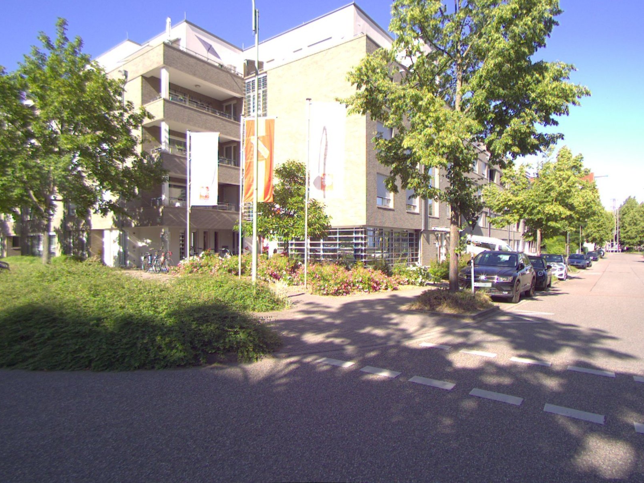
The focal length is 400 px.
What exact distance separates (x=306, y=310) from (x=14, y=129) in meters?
18.0

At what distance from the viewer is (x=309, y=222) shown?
51.9ft

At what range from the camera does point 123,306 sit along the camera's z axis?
5875 mm

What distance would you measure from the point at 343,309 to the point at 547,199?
17652 millimetres

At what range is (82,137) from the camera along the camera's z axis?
15.2m

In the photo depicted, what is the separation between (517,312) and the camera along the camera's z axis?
9.76 meters

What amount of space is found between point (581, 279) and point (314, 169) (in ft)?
58.7

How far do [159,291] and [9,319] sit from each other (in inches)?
80.2

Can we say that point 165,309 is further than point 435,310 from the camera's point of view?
No

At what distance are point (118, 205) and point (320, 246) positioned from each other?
11.1 metres

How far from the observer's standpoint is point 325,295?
36.7 feet

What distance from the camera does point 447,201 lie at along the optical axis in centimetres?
1084

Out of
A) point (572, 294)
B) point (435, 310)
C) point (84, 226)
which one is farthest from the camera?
point (84, 226)

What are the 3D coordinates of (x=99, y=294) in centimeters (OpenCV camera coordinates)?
(-358, 83, 631)

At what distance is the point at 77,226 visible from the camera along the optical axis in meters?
28.0

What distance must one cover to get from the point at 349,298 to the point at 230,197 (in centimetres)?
1895

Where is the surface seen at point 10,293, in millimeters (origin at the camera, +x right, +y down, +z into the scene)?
(-5133, 828, 6460)

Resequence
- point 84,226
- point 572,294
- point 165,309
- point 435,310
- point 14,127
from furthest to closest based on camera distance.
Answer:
point 84,226 → point 14,127 → point 572,294 → point 435,310 → point 165,309

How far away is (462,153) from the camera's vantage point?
35.0ft

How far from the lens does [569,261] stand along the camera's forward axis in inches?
1353

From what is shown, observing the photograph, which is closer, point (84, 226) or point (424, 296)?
point (424, 296)

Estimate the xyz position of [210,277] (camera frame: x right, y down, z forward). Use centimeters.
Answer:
(-286, 88, 1013)

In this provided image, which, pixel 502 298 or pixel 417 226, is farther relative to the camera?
pixel 417 226
